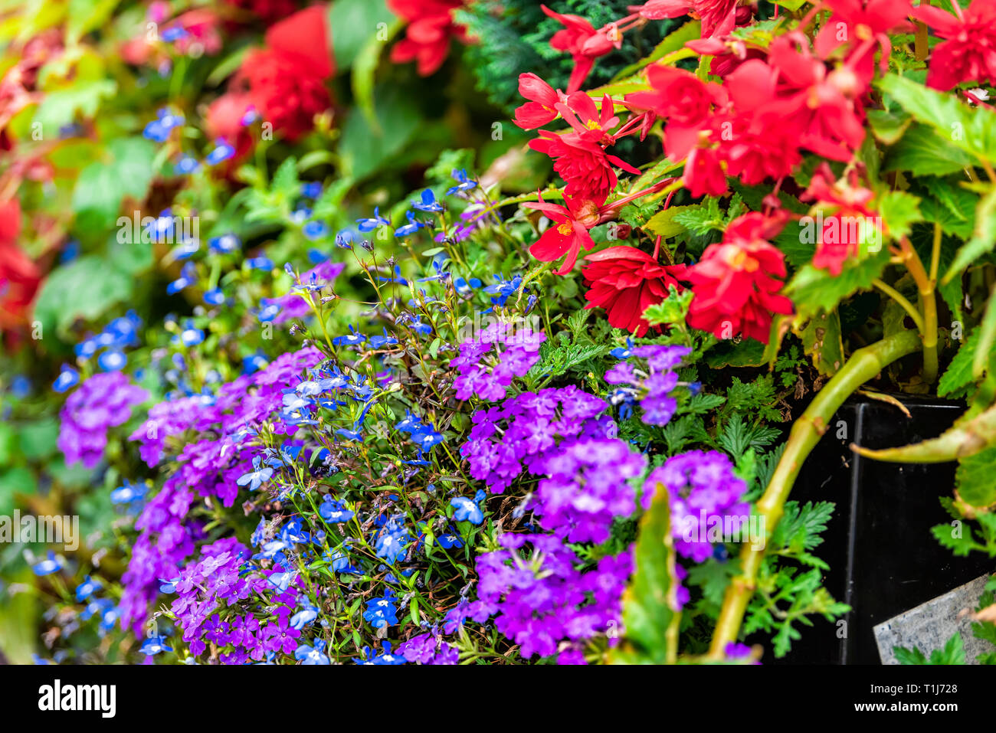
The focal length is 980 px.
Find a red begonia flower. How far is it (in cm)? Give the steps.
Position in the image: (740, 281)
Edges: (721, 338), (762, 214)
Apparent span = sqrt((762 - 721)^2 + (338 - 214)^2) = 131 px
True span: about 5.6 cm
Distance from the camera = focal length * true span / apparent span = 980 * 5.6 / 131 = 41.9 cm
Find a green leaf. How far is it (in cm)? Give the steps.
Position in the image: (650, 592)
Edges: (640, 663), (663, 486)
Apparent span = sqrt((663 - 640)^2 + (663 - 486)^2) = 178 px
True span: about 7.3 cm
Distance from the camera = focal length * true span / apparent span = 980 * 7.3 / 178 = 40.2 cm
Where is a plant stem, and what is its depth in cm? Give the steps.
Position in the image: (793, 465)
Edges: (709, 656), (903, 331)
Apparent span = sqrt((903 - 709)^2 + (656 - 331)^2) = 378 px
True span: about 18.1 cm
Distance from the camera = focal length * true span / apparent span = 980 * 18.1 / 378 = 46.9 cm
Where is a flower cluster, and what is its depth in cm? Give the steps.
Position in the image: (548, 594)
Edges: (478, 583), (620, 609)
Apparent span = sqrt((620 - 478)^2 + (609 - 583)^2) = 144 px
True span: about 6.5 cm
Distance from the camera = focal length * true span / apparent span = 980 * 6.5 / 144 = 44.2 cm
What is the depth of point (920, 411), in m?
0.48
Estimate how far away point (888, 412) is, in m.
0.48
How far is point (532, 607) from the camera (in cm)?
43.4
